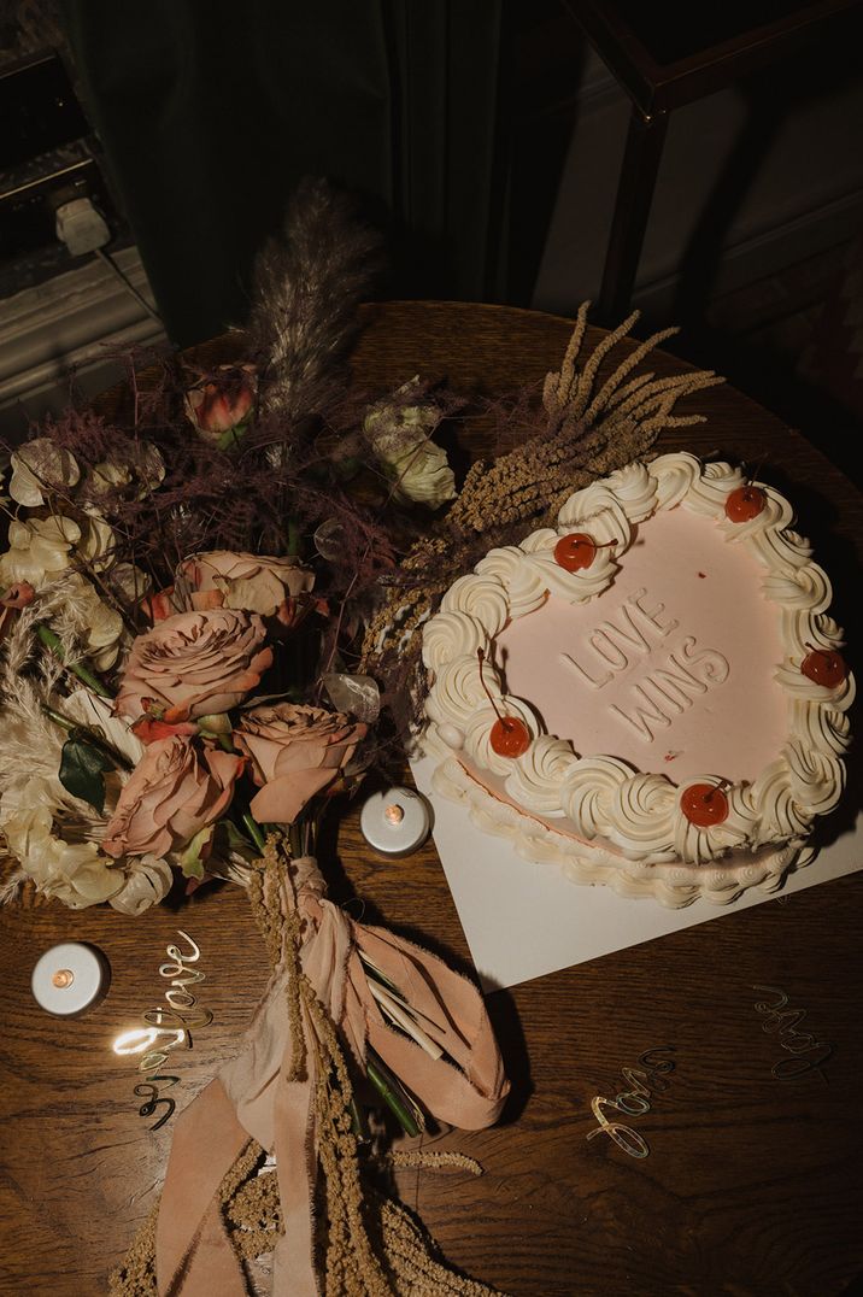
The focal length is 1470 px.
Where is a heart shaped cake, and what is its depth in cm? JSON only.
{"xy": [645, 686], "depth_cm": 80.7}
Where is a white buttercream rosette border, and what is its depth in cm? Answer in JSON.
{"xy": [610, 780], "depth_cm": 77.9}
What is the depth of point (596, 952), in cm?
81.6
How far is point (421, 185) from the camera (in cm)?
114.3
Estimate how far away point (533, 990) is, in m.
0.813
